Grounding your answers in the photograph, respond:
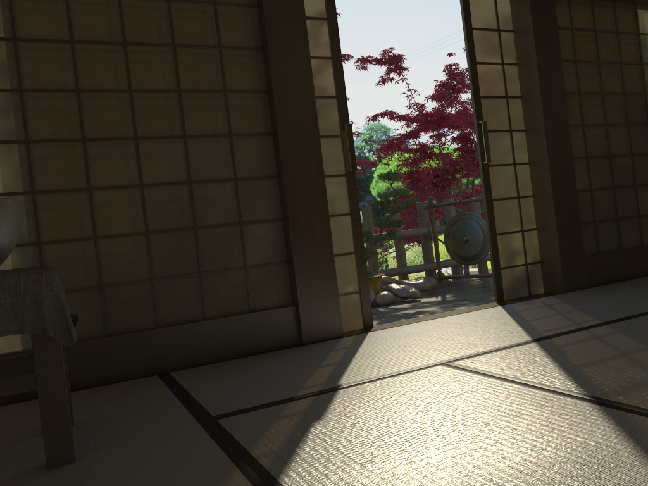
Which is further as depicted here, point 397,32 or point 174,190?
point 397,32

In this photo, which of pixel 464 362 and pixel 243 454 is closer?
pixel 243 454

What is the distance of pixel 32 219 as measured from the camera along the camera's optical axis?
8.96ft

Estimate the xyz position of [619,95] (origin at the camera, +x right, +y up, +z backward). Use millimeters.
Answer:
(2384, 1191, -4523)

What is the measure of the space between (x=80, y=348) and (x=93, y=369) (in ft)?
0.40

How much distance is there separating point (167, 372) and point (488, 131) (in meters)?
2.76

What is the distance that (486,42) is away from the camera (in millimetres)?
4115

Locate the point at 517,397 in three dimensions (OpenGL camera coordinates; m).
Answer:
(0.62, -0.49, -1.79)

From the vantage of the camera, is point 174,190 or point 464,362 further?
point 174,190

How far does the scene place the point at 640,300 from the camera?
3326mm

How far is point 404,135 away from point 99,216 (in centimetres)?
661

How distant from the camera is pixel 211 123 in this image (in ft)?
10.2

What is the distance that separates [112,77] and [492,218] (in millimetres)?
2659

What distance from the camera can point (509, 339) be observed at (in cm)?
266

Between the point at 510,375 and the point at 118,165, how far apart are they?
2.14 m

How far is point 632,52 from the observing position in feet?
15.1

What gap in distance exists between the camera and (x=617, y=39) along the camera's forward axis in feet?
14.9

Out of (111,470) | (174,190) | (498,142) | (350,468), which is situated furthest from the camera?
(498,142)

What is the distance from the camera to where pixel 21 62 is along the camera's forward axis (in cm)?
274

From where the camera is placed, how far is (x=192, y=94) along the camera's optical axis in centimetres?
308

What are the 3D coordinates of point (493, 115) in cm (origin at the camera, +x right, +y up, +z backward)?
(124, 93, -411)

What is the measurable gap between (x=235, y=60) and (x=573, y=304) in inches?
98.8

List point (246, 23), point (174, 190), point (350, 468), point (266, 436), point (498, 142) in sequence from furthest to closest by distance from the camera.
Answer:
point (498, 142) → point (246, 23) → point (174, 190) → point (266, 436) → point (350, 468)
